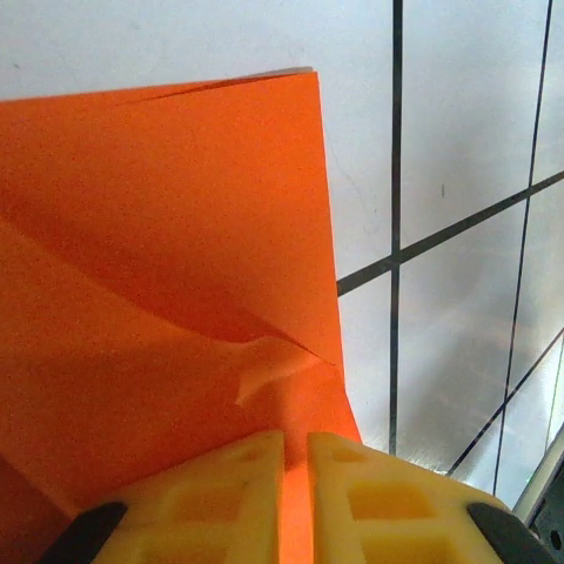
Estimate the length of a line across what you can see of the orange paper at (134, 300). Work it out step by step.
True span: about 5.6 cm
Endpoints: (134, 89), (134, 479)
Span in the image = 479 - 89 = 390 px
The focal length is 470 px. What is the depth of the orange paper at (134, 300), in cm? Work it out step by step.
Depth = focal length * true span / span in the image = 470 * 5.6 / 390 = 6.7 cm
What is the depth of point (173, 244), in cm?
6.9
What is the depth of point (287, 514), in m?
0.10
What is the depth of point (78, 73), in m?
0.06
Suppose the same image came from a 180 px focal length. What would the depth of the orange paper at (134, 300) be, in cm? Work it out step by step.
Depth = focal length * true span / span in the image = 180 * 5.6 / 390 = 2.6 cm
